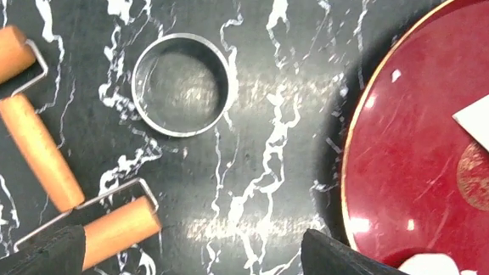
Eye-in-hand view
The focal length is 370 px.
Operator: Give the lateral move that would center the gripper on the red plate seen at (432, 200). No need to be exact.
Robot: right: 21 centimeters
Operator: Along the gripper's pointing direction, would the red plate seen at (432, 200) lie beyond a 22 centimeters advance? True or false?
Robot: false
